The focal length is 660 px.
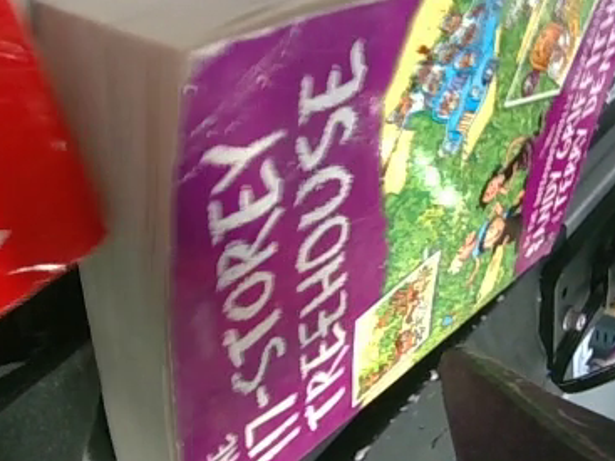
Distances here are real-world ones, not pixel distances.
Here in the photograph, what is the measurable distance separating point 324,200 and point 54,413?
67mm

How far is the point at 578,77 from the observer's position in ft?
0.689

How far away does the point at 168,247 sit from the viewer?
0.330 ft

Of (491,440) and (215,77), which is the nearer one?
(215,77)

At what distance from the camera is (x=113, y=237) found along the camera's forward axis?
0.108m

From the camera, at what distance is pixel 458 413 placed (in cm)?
13.7

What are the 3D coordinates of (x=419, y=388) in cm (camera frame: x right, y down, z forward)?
(4.6, 6.5, 27.0)

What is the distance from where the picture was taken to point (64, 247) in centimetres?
10.0

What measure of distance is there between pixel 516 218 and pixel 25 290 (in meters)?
0.175

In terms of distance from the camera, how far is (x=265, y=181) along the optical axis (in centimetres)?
11.0

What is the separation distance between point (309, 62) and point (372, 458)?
0.624 ft

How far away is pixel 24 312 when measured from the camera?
135 mm

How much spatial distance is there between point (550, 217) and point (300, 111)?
0.579ft

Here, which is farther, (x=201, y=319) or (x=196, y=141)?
(x=201, y=319)

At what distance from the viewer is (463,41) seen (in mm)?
140

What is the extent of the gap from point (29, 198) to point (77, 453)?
7.1cm

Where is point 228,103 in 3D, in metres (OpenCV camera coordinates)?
(-0.011, -0.018, 0.093)

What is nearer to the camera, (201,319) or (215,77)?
(215,77)

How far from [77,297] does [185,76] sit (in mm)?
77

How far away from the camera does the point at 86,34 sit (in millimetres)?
92

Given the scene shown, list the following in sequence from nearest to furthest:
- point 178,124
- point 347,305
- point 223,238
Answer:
point 178,124 < point 223,238 < point 347,305

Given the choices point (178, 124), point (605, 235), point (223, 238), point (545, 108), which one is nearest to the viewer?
point (178, 124)

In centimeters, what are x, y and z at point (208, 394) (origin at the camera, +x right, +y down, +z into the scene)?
(-2.0, 3.3, 12.9)
